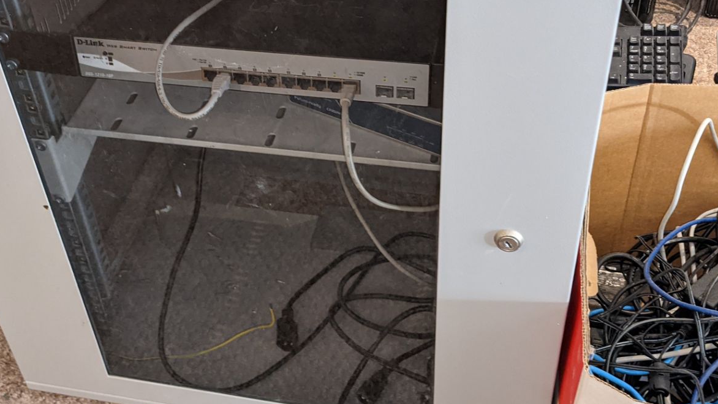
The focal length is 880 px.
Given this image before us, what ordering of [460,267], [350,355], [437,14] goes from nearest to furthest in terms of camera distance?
[437,14] < [460,267] < [350,355]

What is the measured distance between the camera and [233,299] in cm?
88

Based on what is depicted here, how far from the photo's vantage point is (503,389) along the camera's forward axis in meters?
0.82

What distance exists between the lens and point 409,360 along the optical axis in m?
0.85

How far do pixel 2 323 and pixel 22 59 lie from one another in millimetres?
347

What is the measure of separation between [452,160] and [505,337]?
0.67 feet

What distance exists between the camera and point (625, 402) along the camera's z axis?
2.04 ft

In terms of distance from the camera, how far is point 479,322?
29.9 inches

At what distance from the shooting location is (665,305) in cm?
77

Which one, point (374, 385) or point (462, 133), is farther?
point (374, 385)

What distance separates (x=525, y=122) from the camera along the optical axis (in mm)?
607

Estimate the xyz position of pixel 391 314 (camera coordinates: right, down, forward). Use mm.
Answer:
(31, 106, 836)

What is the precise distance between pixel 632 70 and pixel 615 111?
187mm

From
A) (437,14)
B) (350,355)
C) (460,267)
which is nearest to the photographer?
(437,14)

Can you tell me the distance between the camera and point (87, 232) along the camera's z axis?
83 cm

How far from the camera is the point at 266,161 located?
2.48 feet

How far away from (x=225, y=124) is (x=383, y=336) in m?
0.27

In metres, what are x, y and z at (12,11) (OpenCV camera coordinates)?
(-0.27, -0.15, 0.66)

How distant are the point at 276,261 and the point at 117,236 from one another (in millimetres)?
157

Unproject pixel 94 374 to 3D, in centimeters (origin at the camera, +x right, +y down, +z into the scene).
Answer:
(-28, 19, 94)

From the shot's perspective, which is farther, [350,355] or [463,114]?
[350,355]

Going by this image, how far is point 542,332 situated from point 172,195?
0.35 meters

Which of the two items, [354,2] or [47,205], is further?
[47,205]
